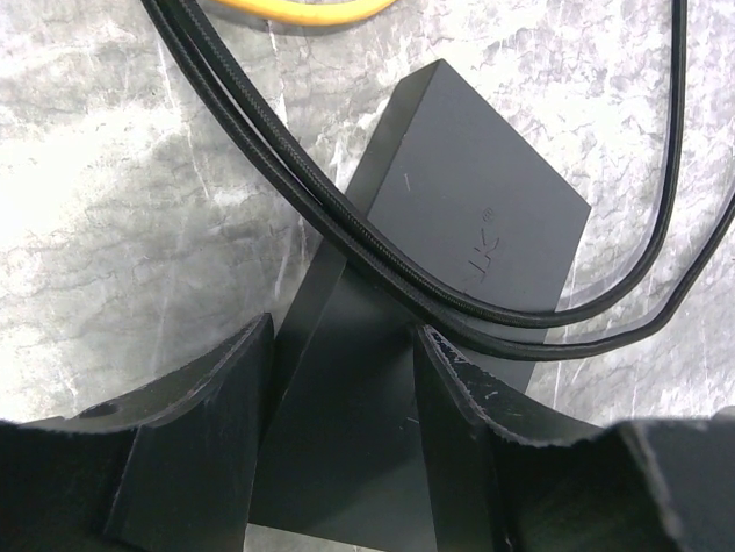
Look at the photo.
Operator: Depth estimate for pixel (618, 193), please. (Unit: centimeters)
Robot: 25.5 centimeters
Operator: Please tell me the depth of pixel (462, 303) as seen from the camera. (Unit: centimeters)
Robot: 16.4 centimeters
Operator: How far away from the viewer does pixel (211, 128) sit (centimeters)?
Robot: 14.2 centimeters
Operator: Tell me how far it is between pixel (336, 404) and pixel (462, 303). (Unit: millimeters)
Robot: 58 millimeters
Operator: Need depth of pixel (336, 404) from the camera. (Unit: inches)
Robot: 5.7 inches
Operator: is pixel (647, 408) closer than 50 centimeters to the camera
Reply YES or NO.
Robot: YES
